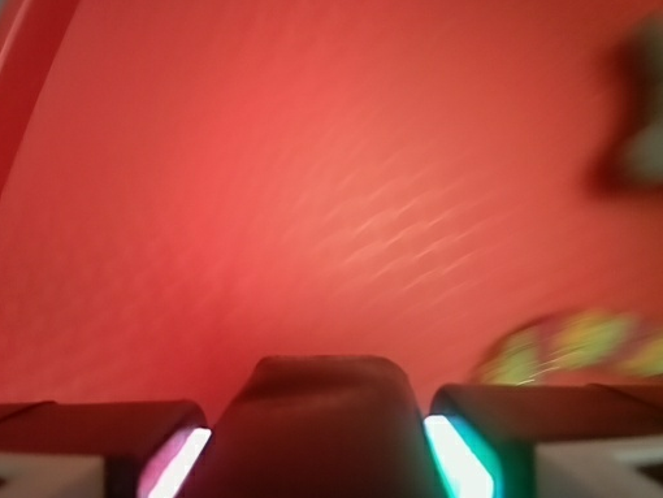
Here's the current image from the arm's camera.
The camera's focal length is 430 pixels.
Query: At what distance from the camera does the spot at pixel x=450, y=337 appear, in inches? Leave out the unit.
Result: 6.4
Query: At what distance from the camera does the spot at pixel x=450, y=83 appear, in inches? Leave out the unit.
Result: 6.5
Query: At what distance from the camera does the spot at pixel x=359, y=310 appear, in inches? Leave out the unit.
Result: 6.3
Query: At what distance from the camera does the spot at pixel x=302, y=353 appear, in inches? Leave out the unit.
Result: 6.2
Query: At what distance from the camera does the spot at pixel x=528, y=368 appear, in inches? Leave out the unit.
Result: 5.8
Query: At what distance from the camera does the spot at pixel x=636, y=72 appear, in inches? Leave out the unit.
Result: 6.8
